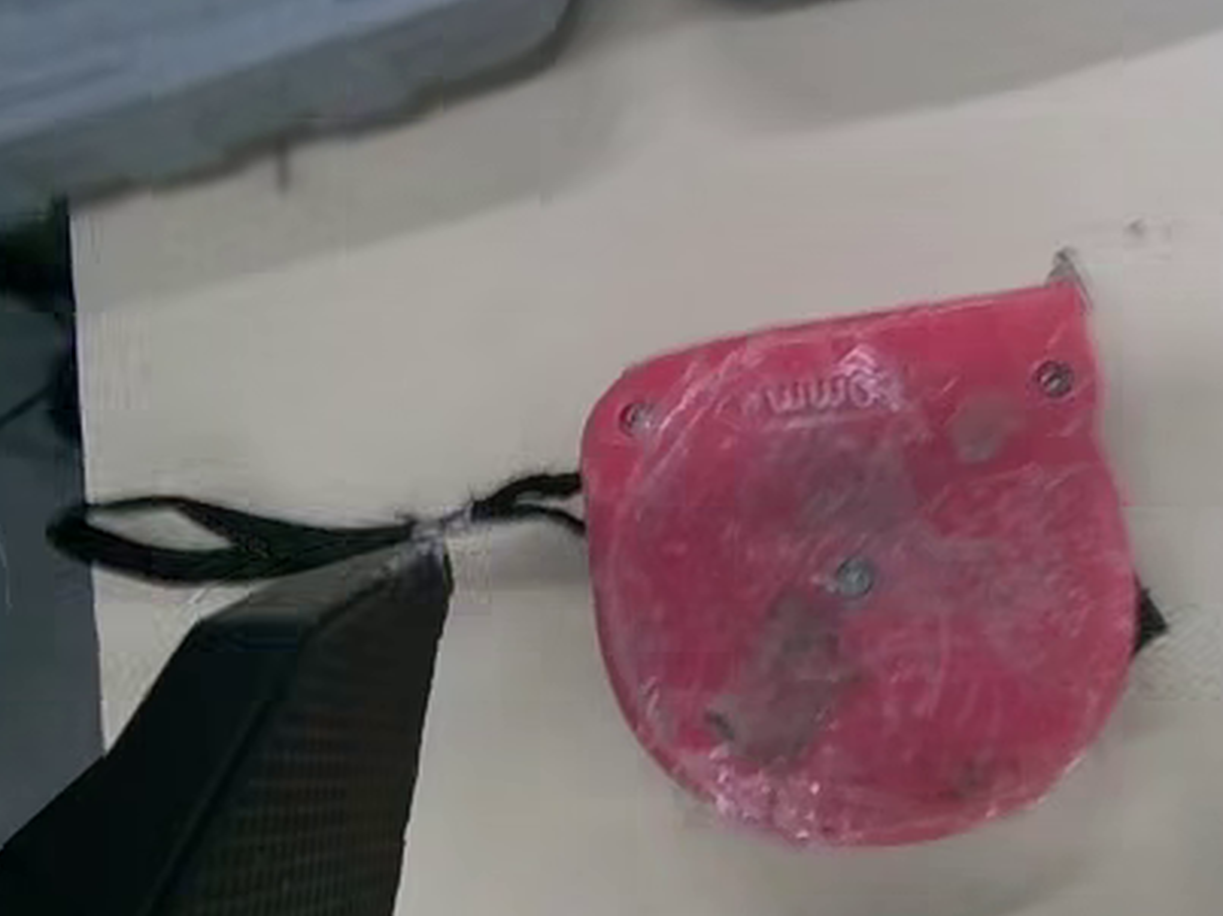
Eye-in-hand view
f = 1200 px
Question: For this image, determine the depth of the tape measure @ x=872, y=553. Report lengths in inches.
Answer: 4.8 in or so.

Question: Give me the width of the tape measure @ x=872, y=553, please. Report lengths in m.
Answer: That'd be about 0.054 m.

